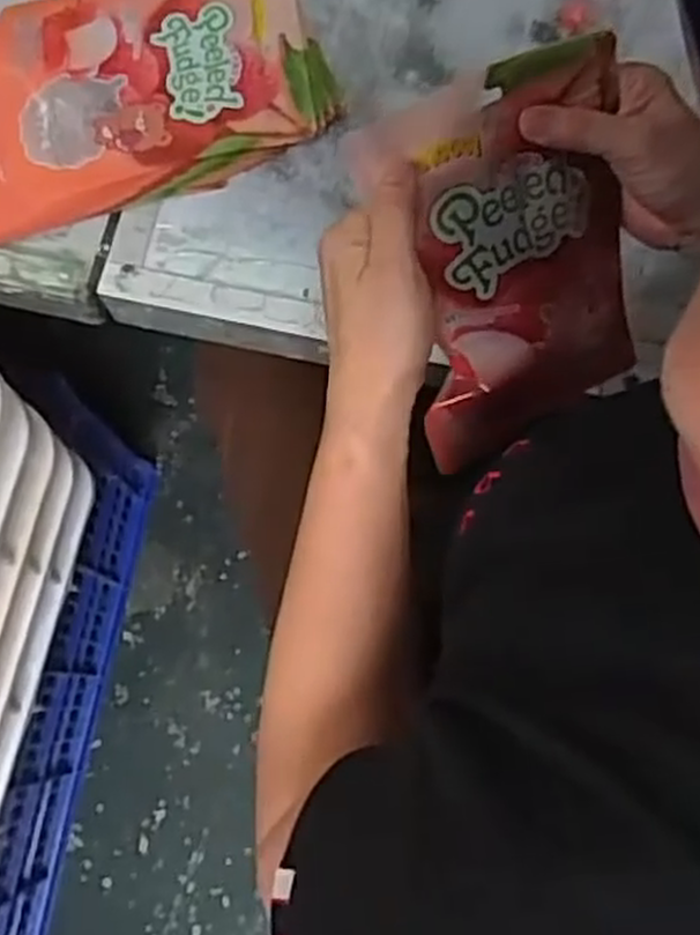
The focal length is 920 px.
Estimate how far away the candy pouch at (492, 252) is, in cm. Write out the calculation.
Endpoints: (608, 32), (442, 474)
True size ≈ 25.7 cm
Apparent size = √((608 - 442)² + (474 - 32)²) = 472 px
Distance from the camera = focal length × true size / apparent size = 920 × 25.7 / 472 = 50.1 cm
